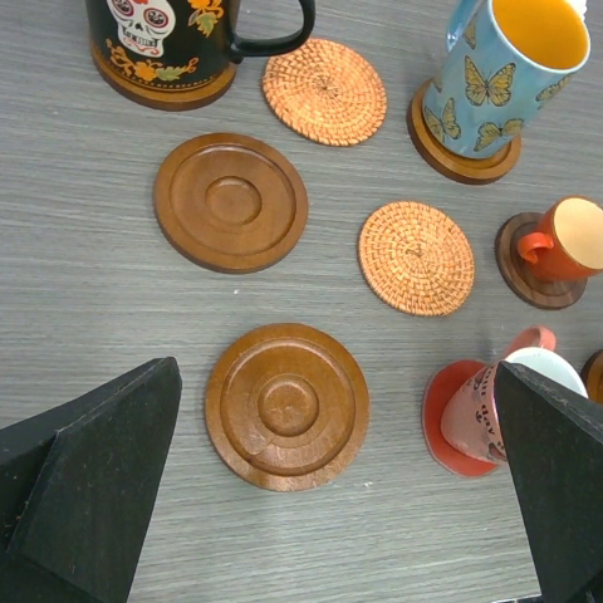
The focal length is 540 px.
### in this photo, which way does the orange cup have to slide to end up at the red coaster located at (450, 377): right or left?
[A] left [B] right
A

### Considering only the image's vertical axis, to reach the pink mug, which way does the orange cup need to move?
[A] down [B] up
A

### Moving the pink mug toward the ringed wooden coaster located at (288, 405): is that a move to the left or to the right in this view?
[A] left [B] right
A

### After a forward step of 0.04 m, would the gripper's fingertips sit beyond the pink mug?
[A] Yes [B] No
B

### Does a forward translation of 0.1 m carry the gripper's fingertips past the point level with the orange cup?
[A] Yes [B] No
B

